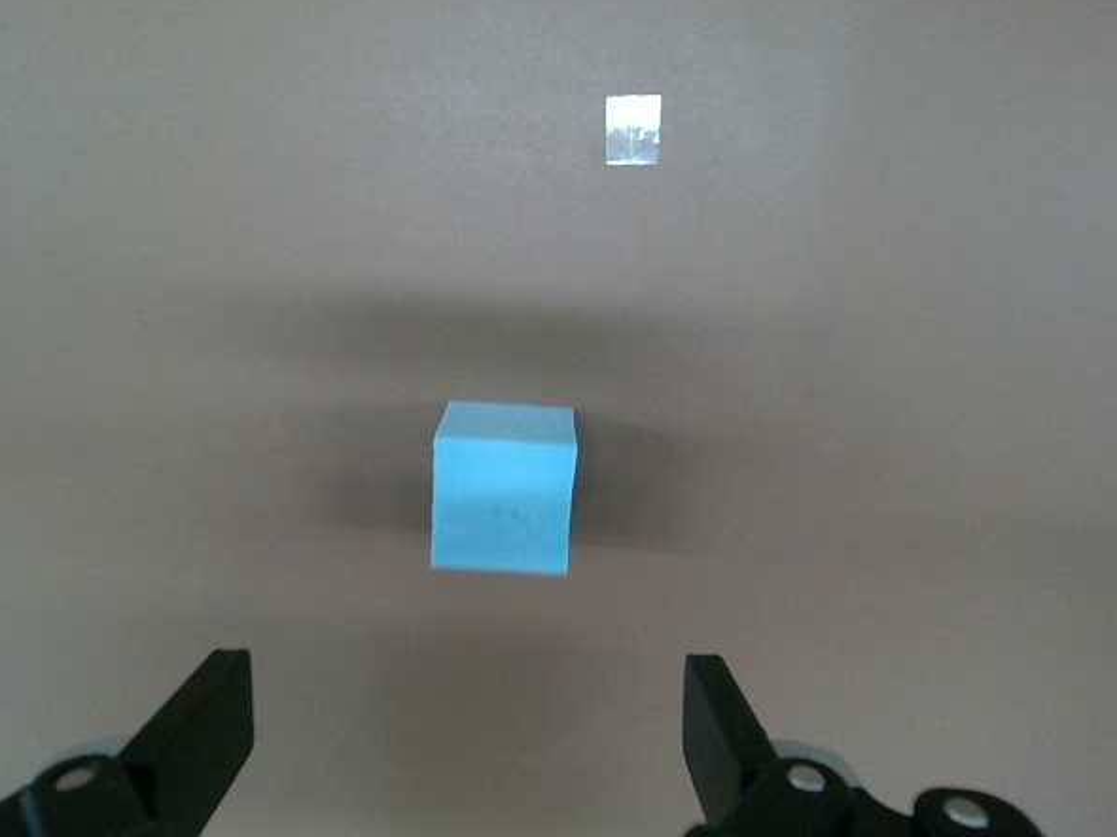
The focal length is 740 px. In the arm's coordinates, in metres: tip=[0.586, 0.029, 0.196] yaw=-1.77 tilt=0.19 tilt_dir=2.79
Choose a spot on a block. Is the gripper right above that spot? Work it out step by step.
Block: at (502, 491)
Where the gripper would land: (500, 452)
Offset right in the image ≈ 0.000 m
Offset up in the image ≈ -0.016 m
Image right, in the arm's axes = (cos(yaw), sin(yaw)) = (cos(-1.77), sin(-1.77)) = (-0.198, -0.980)
Image up, in the arm's axes = (-sin(yaw), cos(yaw)) = (0.980, -0.198)
Move = offset right × image right + offset up × image up = 0.000 × (-0.198, -0.980) + (-0.016) × (0.980, -0.198) = (-0.016, 0.003) m
Target = tip + move = (0.586, 0.029) + (-0.016, 0.003) = (0.570, 0.032) m
Distance to move = √((-0.016)² + 0.003²) = 0.016 m
Lined up (within 0.02 m)? 0.016 < 0.02, so yes
